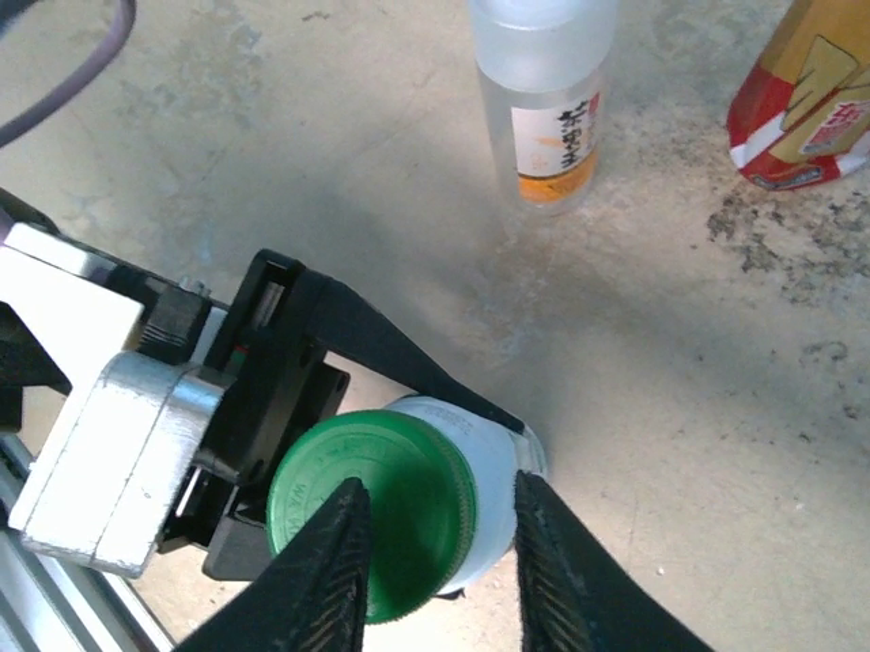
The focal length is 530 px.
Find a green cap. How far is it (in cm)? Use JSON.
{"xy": [418, 481], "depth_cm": 10.1}
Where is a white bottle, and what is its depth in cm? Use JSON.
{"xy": [541, 48], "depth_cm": 19.6}
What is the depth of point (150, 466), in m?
0.104
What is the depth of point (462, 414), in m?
0.153
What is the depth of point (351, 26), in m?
0.397
